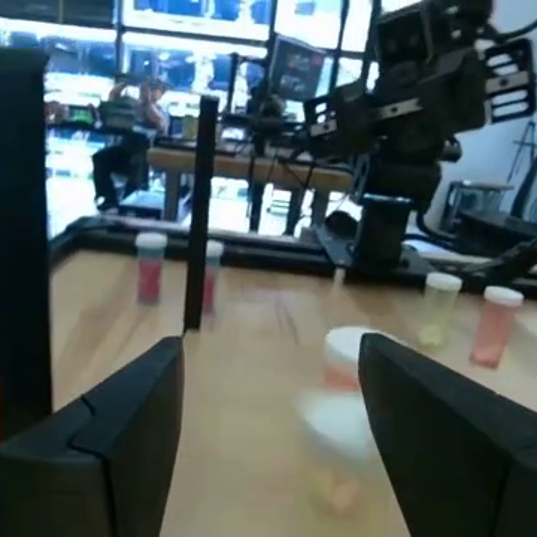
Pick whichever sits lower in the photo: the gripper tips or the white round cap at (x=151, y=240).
the gripper tips

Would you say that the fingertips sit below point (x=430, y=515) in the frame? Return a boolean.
false

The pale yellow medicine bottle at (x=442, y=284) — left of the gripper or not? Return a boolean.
false

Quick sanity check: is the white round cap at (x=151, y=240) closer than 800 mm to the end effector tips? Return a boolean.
true

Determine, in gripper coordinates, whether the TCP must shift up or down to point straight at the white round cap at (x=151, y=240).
down

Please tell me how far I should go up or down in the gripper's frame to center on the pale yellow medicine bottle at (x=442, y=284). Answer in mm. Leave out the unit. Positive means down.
86

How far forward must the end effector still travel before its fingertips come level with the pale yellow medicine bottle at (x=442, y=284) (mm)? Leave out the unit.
269

